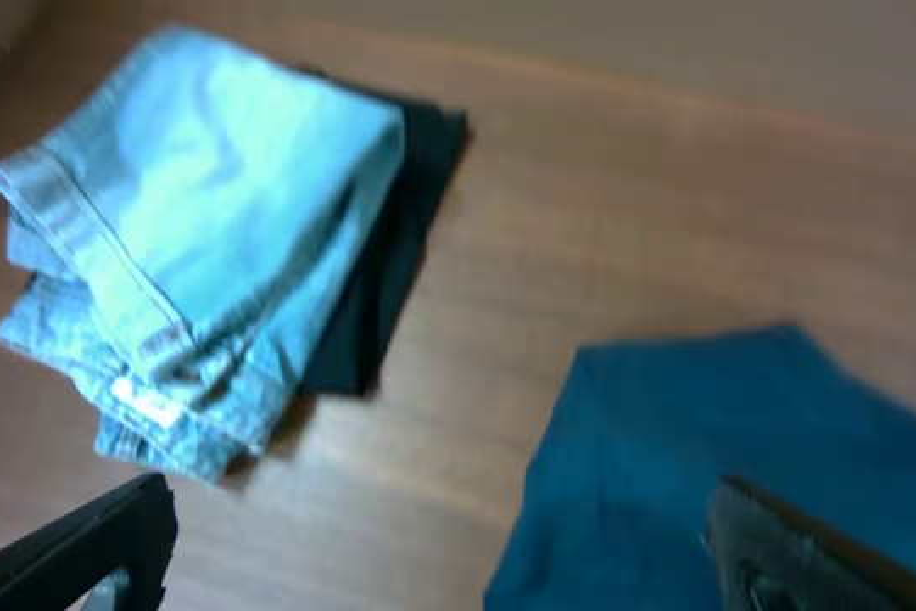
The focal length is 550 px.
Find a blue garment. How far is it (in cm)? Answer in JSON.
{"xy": [197, 196], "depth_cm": 38.1}
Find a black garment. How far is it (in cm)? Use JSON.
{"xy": [345, 365], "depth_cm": 37.0}
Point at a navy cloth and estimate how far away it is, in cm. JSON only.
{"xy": [684, 413], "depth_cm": 35.3}
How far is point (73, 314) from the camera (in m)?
0.381
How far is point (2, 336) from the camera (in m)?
0.381
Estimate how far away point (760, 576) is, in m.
0.081
